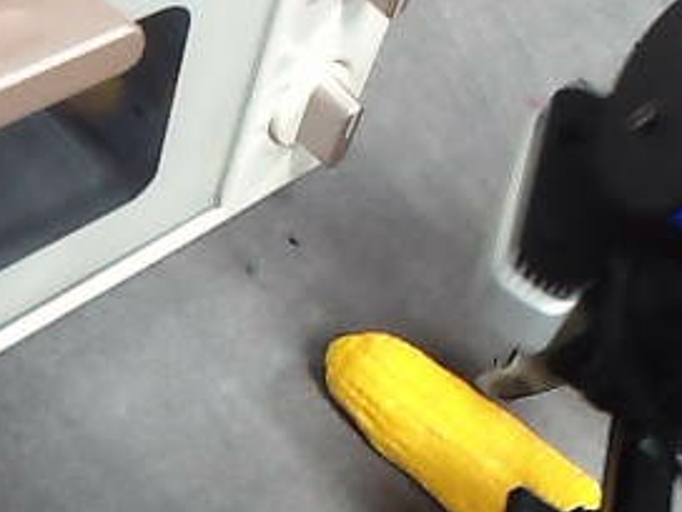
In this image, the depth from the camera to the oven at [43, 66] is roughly 24 cm.
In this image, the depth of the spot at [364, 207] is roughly 50 cm.
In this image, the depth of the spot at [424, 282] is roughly 48 cm.
